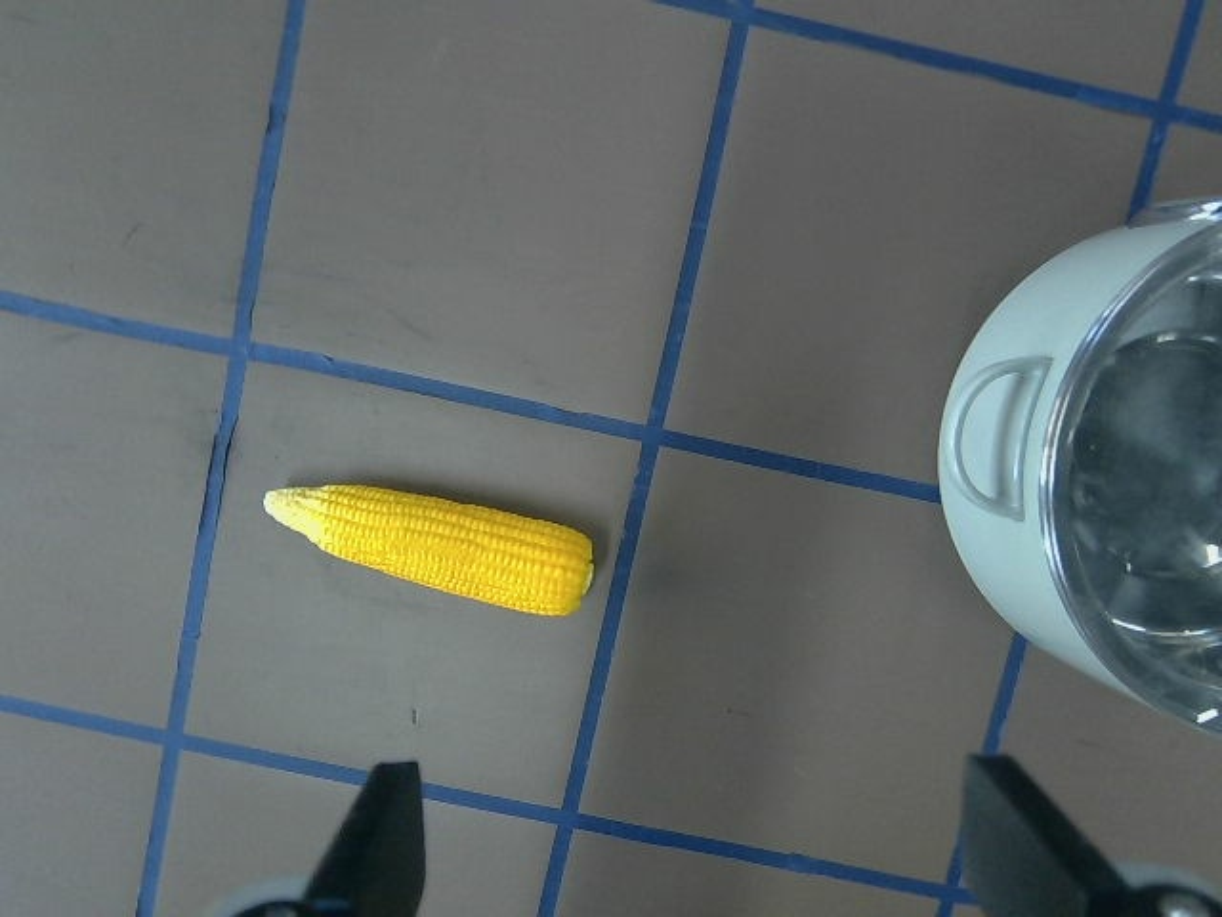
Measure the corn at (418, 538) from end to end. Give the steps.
Physical span: about 18.6 cm
Edge pixels: (263, 501), (590, 579)
Apparent span = sqrt((590 - 263)^2 + (579 - 501)^2) = 336 px
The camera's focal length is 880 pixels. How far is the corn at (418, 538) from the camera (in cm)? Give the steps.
Distance from the camera = focal length * physical span / apparent span = 880 * 18.6 / 336 = 48.7 cm
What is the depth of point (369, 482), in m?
0.513
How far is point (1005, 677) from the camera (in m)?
0.527
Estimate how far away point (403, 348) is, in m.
0.504
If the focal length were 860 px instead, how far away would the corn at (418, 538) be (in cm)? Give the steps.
Distance from the camera = focal length * physical span / apparent span = 860 * 18.6 / 336 = 47.6 cm
